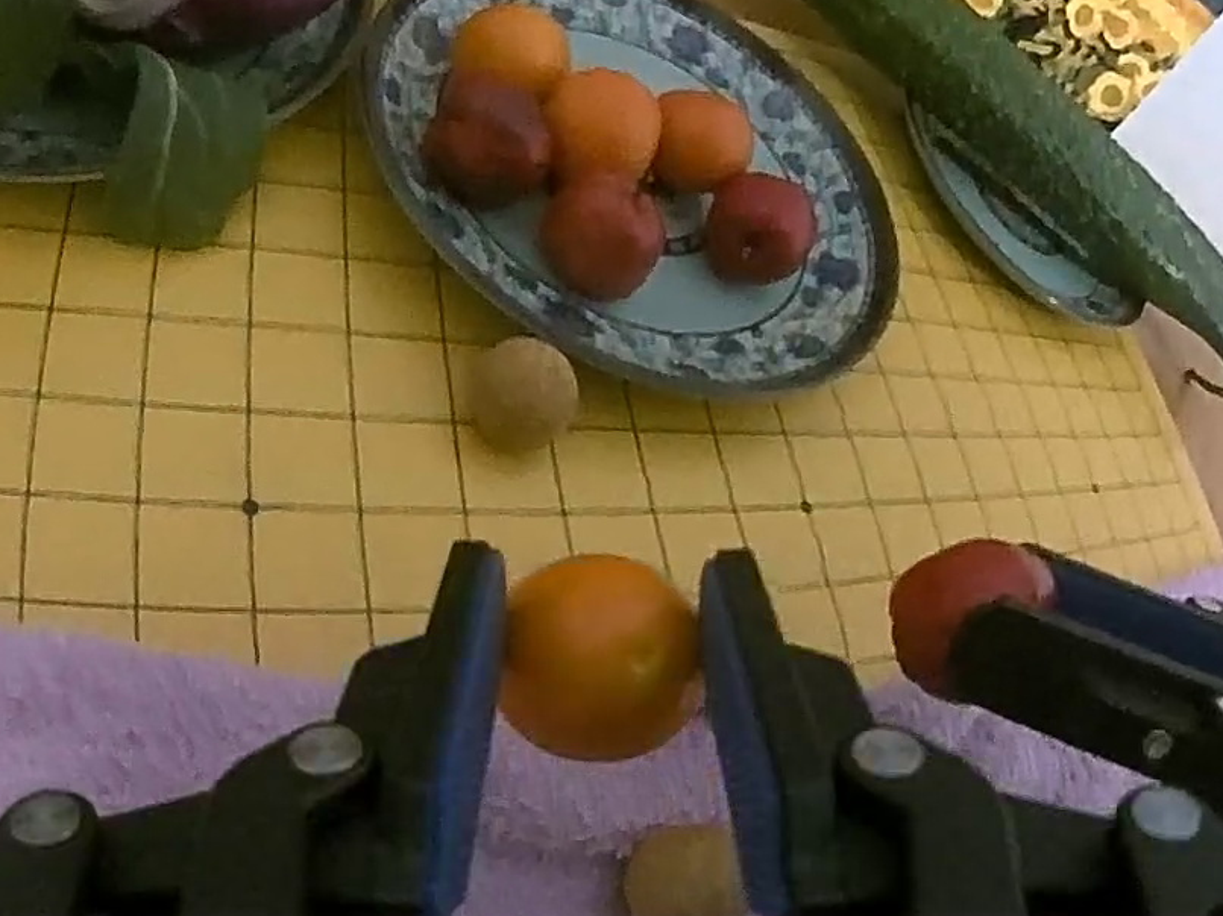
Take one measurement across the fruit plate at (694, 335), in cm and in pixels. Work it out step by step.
Physical span ≈ 17.2 cm
Edge pixels: (377, 23), (884, 327)
Span in pixels = √((884 − 377)² + (327 − 23)²) = 591 px
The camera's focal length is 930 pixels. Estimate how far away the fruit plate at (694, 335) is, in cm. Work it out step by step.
Depth = focal length × physical span ÷ span in pixels = 930 × 17.2 ÷ 591 = 27.1 cm
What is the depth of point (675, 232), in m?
0.271
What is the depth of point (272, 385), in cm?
19.7
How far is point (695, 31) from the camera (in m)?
0.325
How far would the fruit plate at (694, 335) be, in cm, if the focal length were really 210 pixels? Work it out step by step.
Depth = focal length × physical span ÷ span in pixels = 210 × 17.2 ÷ 591 = 6.1 cm
